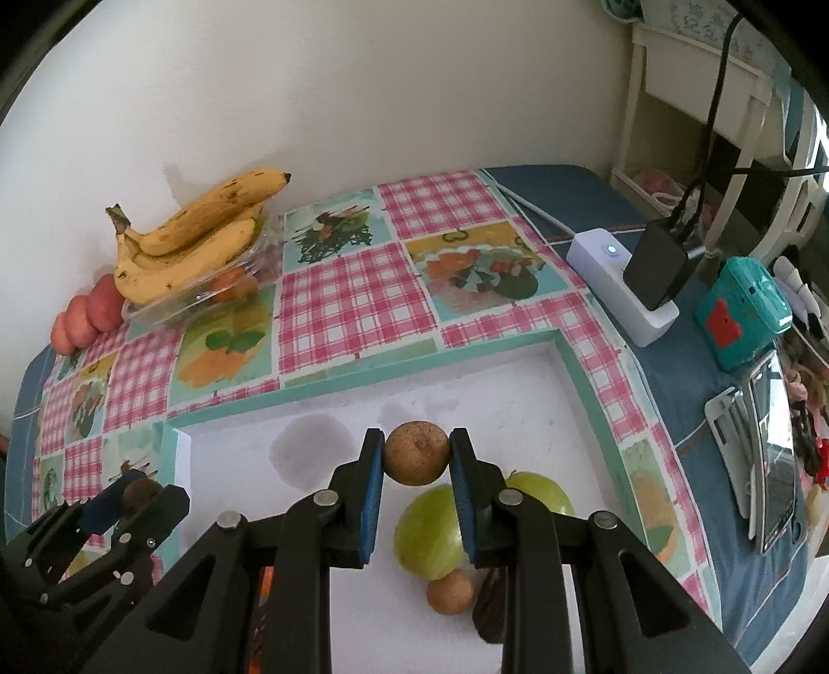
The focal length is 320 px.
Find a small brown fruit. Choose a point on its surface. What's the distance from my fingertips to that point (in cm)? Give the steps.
Where the fingertips would meet: pixel (415, 443), depth ≈ 12.9 cm
Small brown fruit: pixel (416, 459), depth ≈ 10.9 cm
Ahead = object depth − fingertip depth = 10.9 − 12.9 = -2.0 cm
Right of the fingertips ≈ 0.0 cm
Down from the fingertips ≈ 0.0 cm
Distance = √(ahead² + right² + down²) = √((-2.0)² + 0.0² + 0.0²) = 2.0 cm
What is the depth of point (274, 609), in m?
0.042
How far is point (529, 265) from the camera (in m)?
0.261
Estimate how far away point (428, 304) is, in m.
0.243
